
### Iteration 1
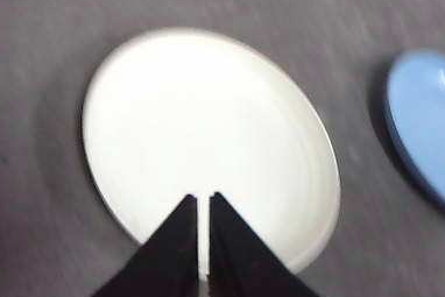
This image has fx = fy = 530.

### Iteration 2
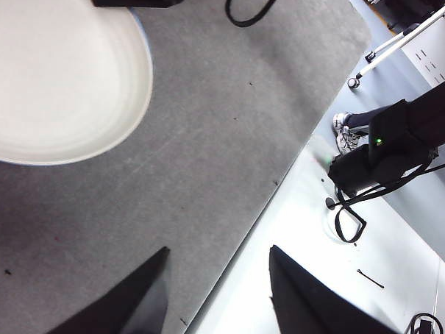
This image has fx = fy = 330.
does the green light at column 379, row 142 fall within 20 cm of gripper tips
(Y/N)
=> N
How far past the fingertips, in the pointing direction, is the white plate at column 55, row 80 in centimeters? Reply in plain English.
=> About 19.9 cm along the axis.
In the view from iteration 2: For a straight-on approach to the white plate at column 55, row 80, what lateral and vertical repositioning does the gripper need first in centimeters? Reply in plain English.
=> The move is 14.6 cm to the left and 4.6 cm up.
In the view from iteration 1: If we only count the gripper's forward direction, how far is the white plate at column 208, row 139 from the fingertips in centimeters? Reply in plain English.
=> Estimated 26.3 cm.
